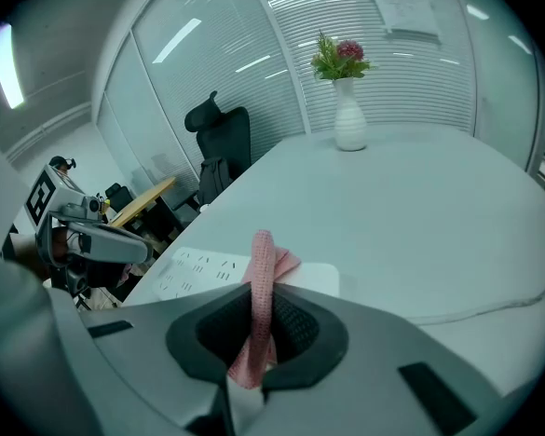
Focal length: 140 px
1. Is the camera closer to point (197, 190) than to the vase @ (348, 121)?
no
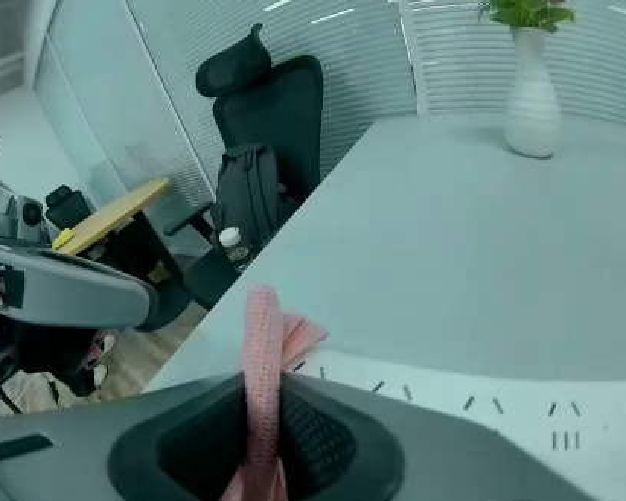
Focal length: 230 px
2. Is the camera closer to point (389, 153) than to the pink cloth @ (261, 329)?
no
